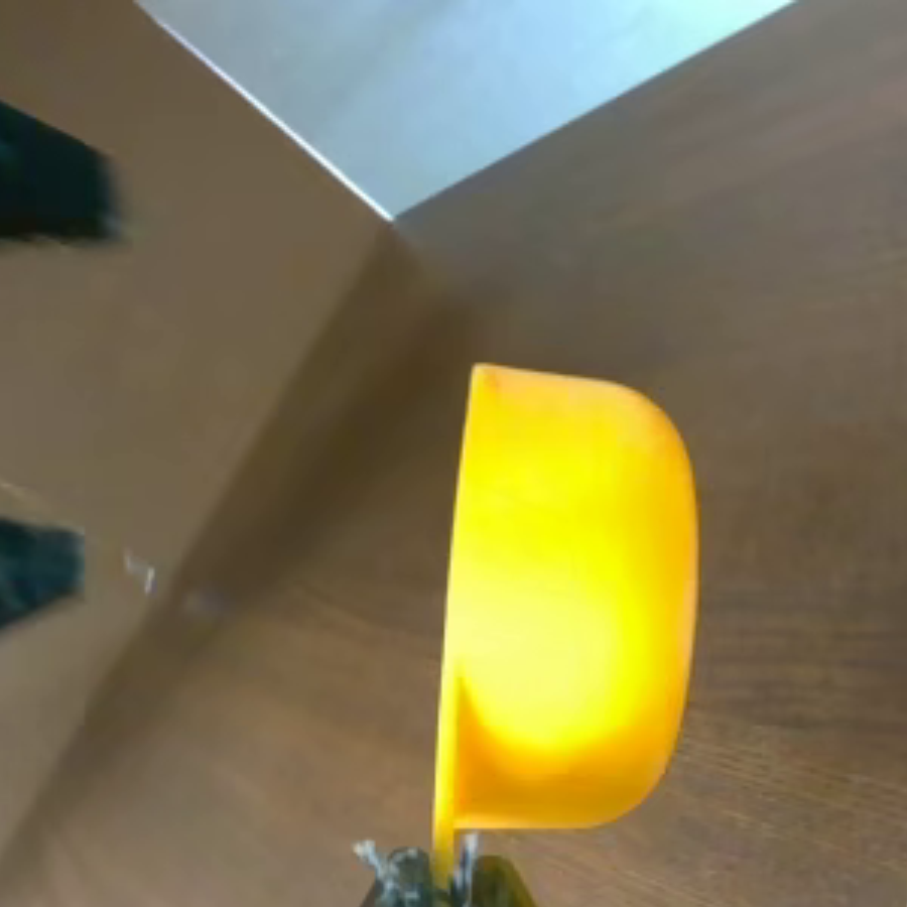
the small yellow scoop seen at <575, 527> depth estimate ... 3.8 in
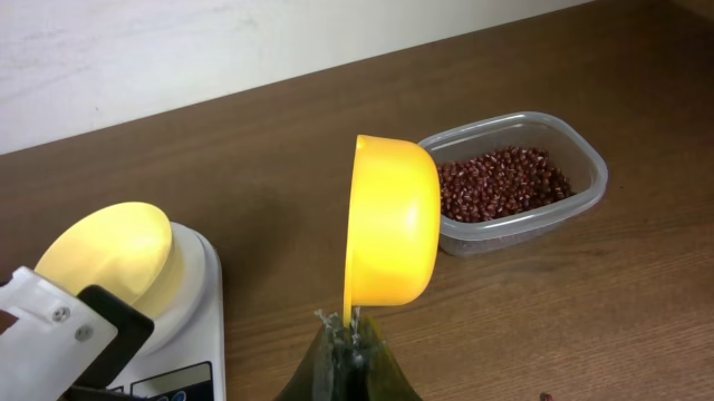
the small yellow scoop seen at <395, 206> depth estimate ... 3.6 in
